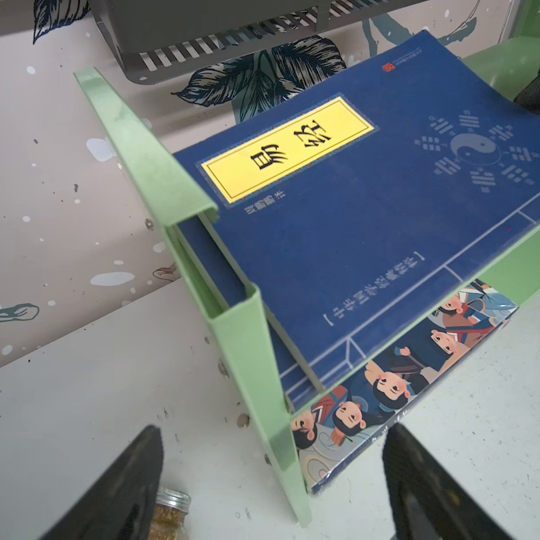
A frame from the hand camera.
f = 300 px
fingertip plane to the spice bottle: 4.3 inches
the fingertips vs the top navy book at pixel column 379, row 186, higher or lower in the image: lower
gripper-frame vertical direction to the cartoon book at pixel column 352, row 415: down
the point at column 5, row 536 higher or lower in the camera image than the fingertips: lower
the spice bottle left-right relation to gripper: left
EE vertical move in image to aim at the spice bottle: down
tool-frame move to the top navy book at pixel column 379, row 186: right: 2.3 inches, up: 2.0 inches and forward: 3.8 inches
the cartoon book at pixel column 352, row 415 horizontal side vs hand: right
